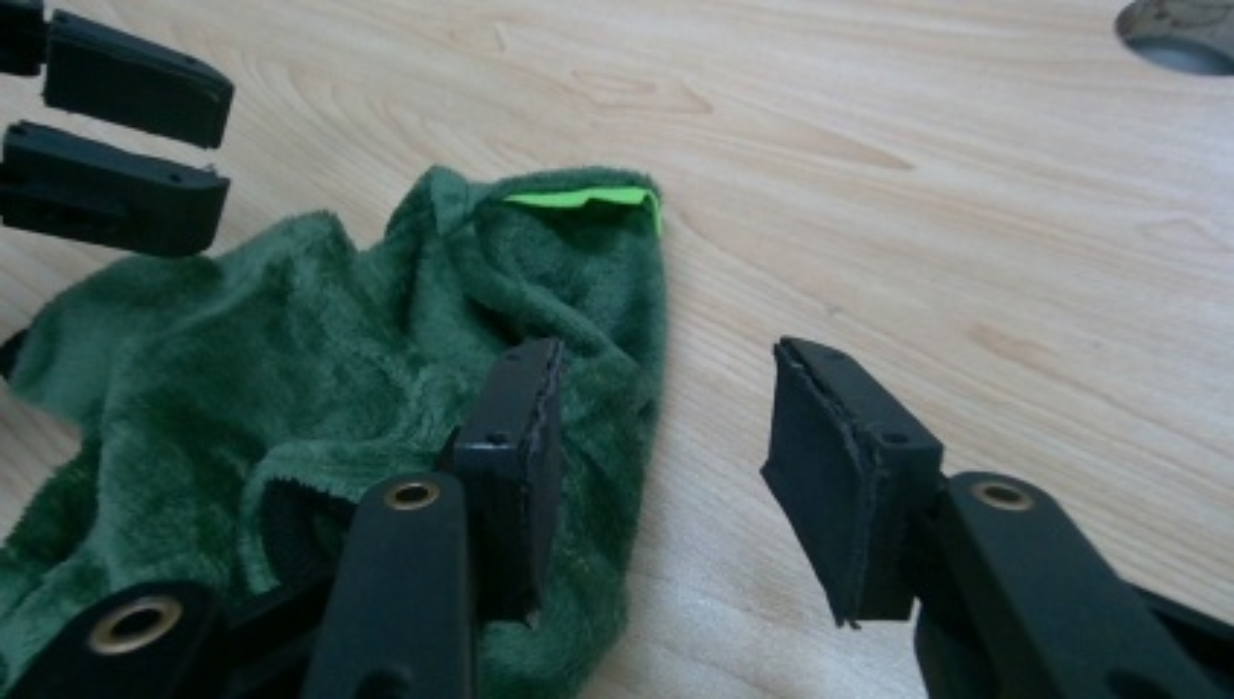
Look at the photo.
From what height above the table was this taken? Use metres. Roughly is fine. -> 0.15
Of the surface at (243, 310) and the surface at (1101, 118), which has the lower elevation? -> surface at (1101, 118)
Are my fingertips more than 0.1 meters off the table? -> no
